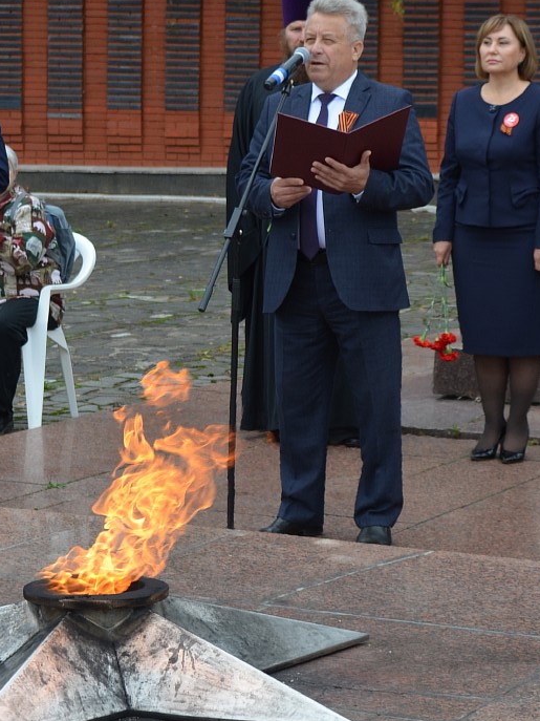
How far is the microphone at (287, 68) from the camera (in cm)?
602.3
